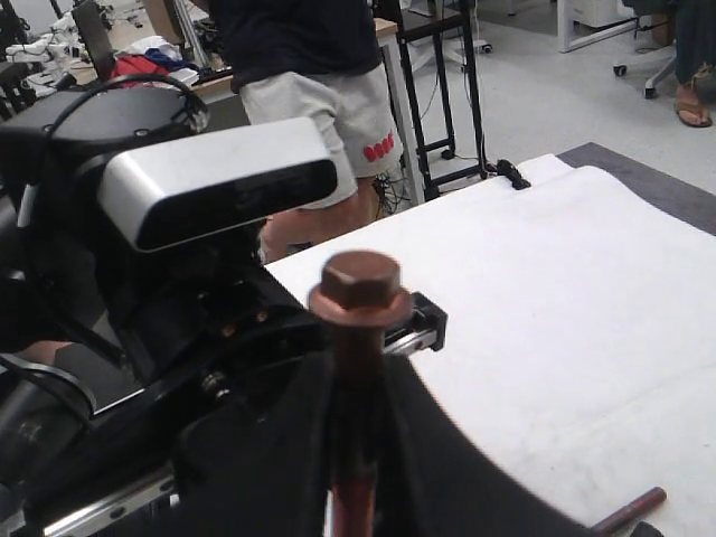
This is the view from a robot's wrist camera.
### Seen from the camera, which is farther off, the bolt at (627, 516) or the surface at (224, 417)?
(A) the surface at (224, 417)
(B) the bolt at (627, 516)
B

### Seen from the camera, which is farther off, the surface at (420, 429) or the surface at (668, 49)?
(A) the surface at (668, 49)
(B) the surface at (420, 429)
A

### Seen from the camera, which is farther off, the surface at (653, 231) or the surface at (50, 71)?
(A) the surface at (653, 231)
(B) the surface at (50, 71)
B

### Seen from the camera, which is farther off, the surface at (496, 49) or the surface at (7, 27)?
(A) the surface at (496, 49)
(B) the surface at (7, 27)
A

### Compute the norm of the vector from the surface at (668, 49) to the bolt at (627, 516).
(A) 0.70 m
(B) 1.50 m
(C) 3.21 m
C

